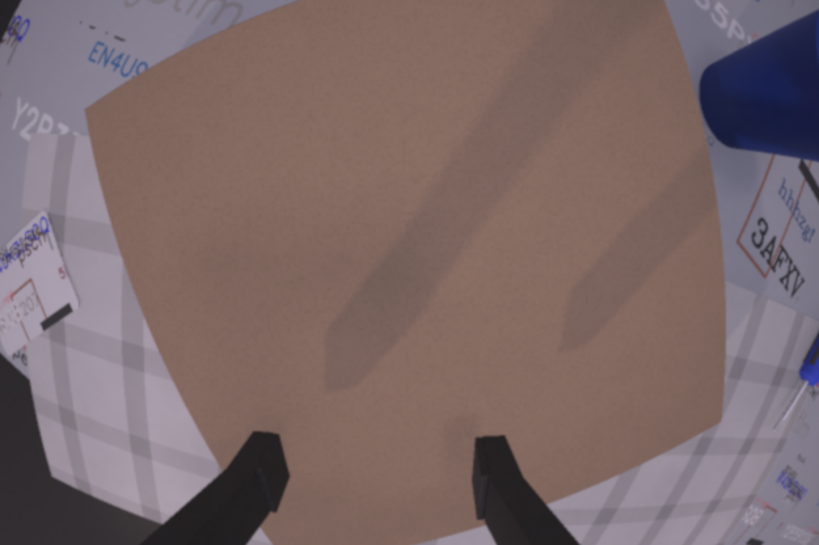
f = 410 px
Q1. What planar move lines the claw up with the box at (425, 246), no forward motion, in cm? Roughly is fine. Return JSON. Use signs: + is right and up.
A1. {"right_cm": 1, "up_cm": 6}

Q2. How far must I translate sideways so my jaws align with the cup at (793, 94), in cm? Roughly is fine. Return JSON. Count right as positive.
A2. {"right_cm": 15}

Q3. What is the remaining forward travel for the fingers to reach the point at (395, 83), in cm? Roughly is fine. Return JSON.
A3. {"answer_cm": 3}

